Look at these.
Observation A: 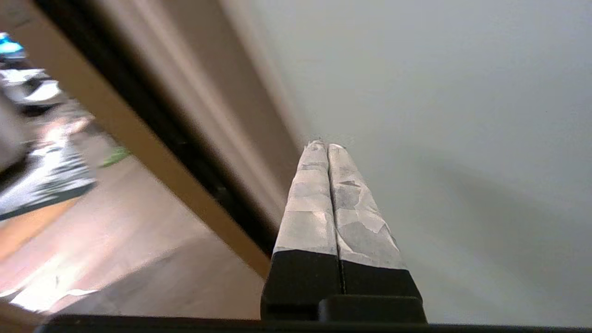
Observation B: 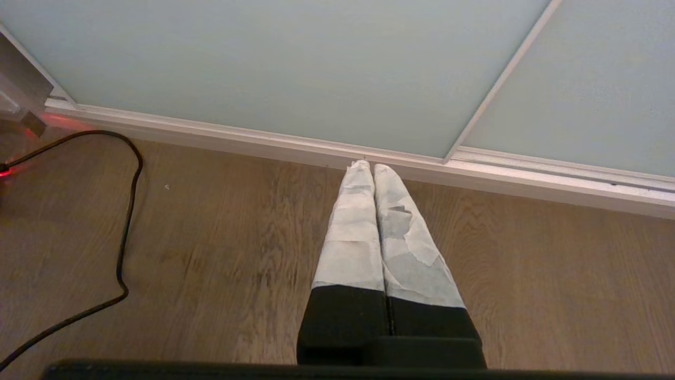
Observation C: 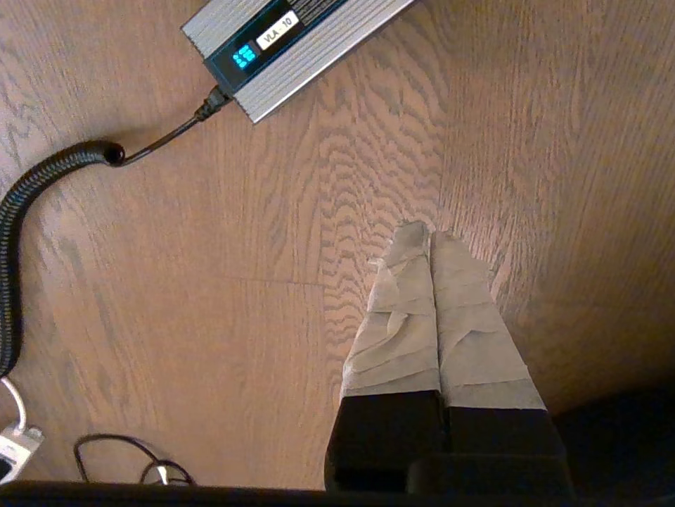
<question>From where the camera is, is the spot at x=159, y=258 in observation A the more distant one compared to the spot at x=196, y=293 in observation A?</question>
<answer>yes</answer>
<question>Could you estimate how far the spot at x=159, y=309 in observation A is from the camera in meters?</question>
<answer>1.24 m</answer>
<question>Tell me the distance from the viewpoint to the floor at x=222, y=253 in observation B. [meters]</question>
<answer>0.71 m</answer>
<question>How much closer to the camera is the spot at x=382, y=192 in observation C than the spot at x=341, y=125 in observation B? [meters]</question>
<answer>0.18 m</answer>
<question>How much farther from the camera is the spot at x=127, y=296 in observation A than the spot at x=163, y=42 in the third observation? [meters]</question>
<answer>0.85 m</answer>
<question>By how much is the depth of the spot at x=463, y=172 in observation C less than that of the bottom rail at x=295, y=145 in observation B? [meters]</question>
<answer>0.27 m</answer>
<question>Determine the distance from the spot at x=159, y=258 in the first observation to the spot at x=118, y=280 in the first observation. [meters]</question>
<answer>0.19 m</answer>
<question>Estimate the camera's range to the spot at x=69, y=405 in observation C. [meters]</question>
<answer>0.81 m</answer>
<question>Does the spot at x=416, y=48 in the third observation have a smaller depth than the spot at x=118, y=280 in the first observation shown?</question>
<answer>yes</answer>
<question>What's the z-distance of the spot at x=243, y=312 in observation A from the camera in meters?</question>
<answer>1.06 m</answer>
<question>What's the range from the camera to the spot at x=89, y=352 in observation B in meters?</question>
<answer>0.60 m</answer>
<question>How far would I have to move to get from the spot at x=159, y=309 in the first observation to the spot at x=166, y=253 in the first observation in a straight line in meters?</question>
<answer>0.29 m</answer>
